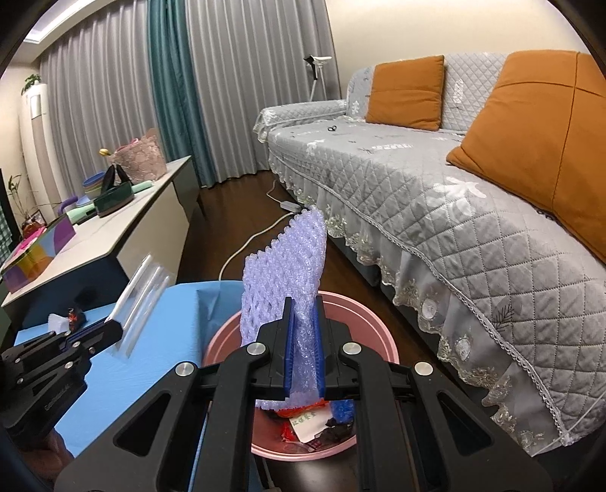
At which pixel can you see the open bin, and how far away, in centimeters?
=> (379, 326), 28 cm
